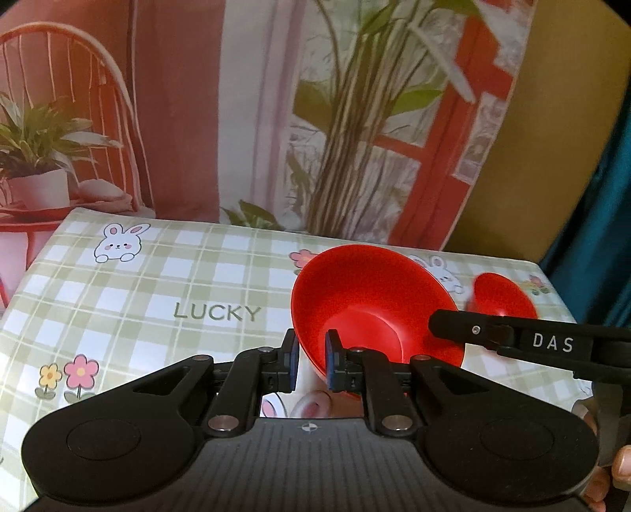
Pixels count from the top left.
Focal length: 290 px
Is the surface at x=286, y=94 farther from the camera than the surface at x=299, y=392, or is it the other way around?
(A) the surface at x=299, y=392 (B) the surface at x=286, y=94
-> B
Between the surface at x=286, y=94 and the surface at x=299, y=392, how far is it?
(A) 145.1cm (B) 15.4cm (C) 68.7cm (D) 32.5cm
-> D
depth of the surface at x=381, y=66 relative to the surface at x=160, y=49, how much more
(A) 11.3cm (B) 5.2cm (C) 3.5cm (D) 7.7cm
-> B
